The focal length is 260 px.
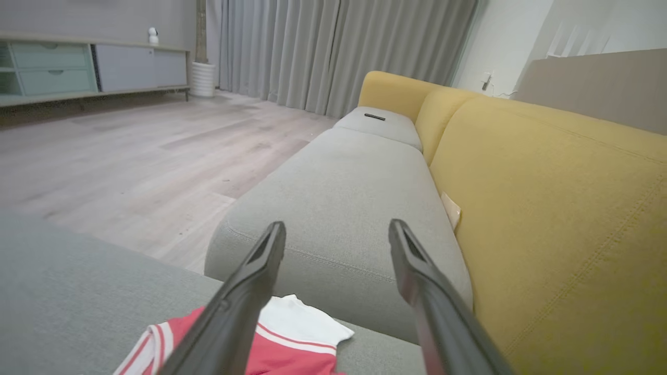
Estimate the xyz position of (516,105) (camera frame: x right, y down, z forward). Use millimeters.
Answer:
(580, -327, 801)

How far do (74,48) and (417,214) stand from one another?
233.7 cm

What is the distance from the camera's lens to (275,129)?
237.9 cm

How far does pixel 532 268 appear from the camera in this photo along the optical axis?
41.9 cm

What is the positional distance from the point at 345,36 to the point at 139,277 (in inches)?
137.15

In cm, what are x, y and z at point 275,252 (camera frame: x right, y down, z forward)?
(-2.2, 1.7, 9.7)

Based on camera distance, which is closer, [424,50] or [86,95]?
[86,95]

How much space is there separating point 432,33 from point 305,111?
175.7 cm

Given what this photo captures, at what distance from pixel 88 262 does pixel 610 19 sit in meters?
2.019

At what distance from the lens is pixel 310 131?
259.9 cm

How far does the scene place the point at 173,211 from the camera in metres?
1.058

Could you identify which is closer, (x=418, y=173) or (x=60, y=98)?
(x=418, y=173)

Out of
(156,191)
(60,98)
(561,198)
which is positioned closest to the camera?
(561,198)

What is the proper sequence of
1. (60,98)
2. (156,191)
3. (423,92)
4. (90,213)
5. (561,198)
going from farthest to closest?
(423,92), (60,98), (156,191), (90,213), (561,198)

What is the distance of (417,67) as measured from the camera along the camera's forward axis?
303.3cm

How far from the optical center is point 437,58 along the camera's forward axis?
295.1 centimetres

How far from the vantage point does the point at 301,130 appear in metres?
2.533

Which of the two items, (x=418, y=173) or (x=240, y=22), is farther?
(x=240, y=22)

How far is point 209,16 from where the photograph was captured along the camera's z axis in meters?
2.970

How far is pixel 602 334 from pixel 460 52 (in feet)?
11.007

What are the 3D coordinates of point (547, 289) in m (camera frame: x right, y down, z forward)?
(0.331, 0.125, 0.388)

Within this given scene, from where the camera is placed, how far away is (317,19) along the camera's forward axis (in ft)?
9.916

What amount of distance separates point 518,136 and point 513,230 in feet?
0.877
